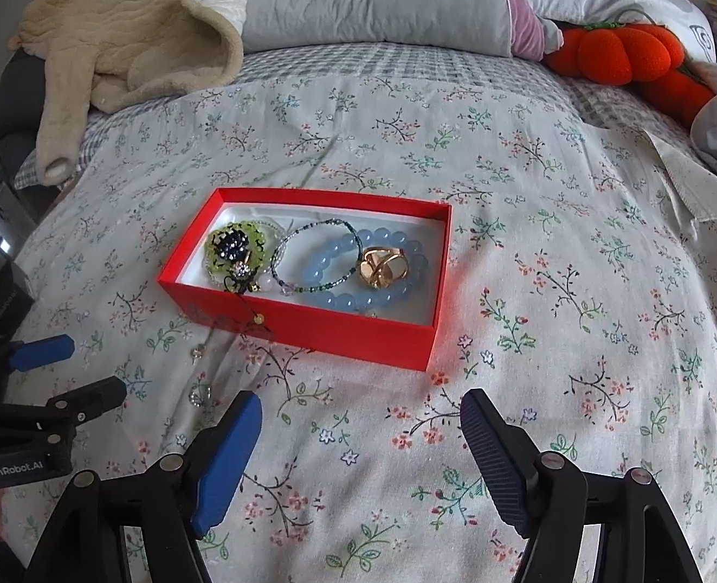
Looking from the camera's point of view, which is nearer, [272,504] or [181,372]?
[272,504]

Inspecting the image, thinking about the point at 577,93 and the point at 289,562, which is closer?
the point at 289,562

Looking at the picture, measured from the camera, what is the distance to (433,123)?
36.1 centimetres

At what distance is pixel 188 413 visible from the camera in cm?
20.1

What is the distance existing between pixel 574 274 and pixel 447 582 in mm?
236

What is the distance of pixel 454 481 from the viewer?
0.518 feet

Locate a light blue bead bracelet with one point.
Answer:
[344, 295]

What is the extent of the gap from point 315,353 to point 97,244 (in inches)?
12.59

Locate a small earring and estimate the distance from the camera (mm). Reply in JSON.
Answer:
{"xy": [196, 353], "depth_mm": 227}

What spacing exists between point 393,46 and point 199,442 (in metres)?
0.74

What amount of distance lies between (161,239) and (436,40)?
0.62 metres

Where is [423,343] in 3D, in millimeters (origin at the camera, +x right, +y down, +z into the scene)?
(34, 27, 169)

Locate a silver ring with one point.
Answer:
(201,396)

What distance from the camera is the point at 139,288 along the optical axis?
0.858 feet

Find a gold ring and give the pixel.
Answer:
[382, 266]

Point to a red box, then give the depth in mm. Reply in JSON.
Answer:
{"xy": [317, 322], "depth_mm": 179}

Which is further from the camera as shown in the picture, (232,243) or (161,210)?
(161,210)

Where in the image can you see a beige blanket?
[144,35]

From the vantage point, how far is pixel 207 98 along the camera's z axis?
42.3cm

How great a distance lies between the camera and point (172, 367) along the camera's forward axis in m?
0.22

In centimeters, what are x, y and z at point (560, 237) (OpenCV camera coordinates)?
(17.3, -4.8, 24.7)

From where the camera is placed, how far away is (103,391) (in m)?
0.14

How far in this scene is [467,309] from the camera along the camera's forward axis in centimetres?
21.8
